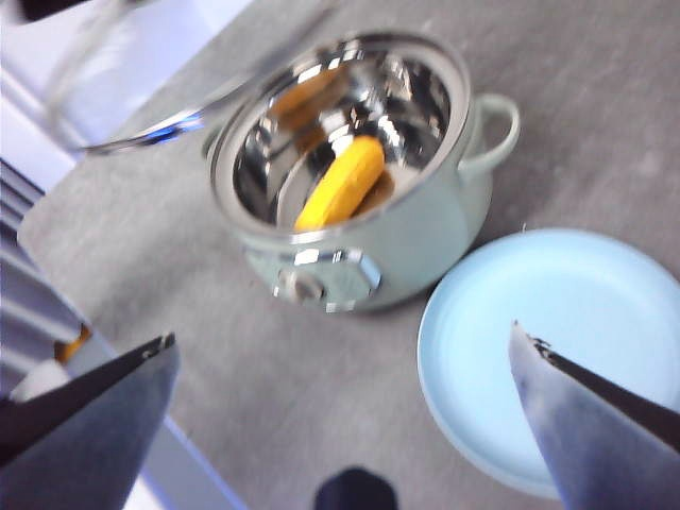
**Question:** For this image, determine the depth of pixel (x=532, y=405). Tell me briefly.
**Answer:** Looks like 11.8 cm.

**Question:** For this image, determine the depth of pixel (x=584, y=33). Tell me briefly.
**Answer:** Looks like 56.3 cm.

**Question:** For this image, determine the depth of pixel (x=283, y=483). Tell me briefly.
**Answer:** Looks like 39.7 cm.

**Question:** For this image, determine the depth of pixel (x=133, y=400). Tell me briefly.
**Answer:** Looks like 10.2 cm.

